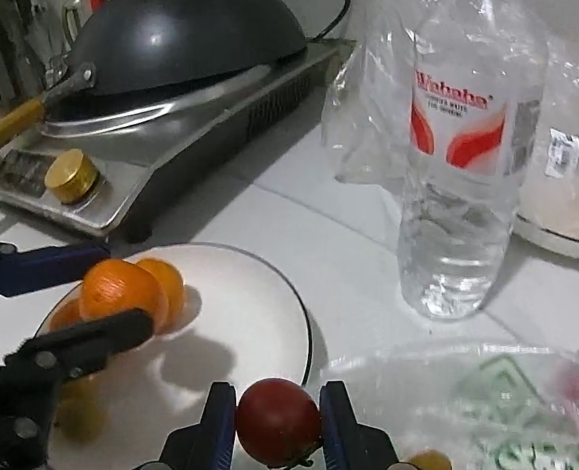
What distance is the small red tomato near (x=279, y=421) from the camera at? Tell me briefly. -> 4.1 in from the camera.
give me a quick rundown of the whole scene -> A white counter holds a dark-rimmed white plate with round orange items, a clear bottle with red and white markings, and some clear plastic bags. A dark wok sits on a metal stove at the upper left. Black gripper fingers show at the left and bottom edges, with a dark red round item between the ones at the bottom.
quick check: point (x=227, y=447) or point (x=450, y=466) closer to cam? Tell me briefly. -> I'd say point (x=227, y=447).
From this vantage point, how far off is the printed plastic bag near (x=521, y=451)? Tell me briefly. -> Somewhere near 7.0 in.
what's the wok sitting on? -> the stove
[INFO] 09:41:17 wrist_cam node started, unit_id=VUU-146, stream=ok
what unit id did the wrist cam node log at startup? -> The logged unit id is VUU-146.
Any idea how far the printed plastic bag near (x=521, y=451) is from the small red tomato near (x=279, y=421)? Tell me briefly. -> About 6.3 in apart.
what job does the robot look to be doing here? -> It seems to be moving small round fruits or tomatoes between the plate and the plastic bag.
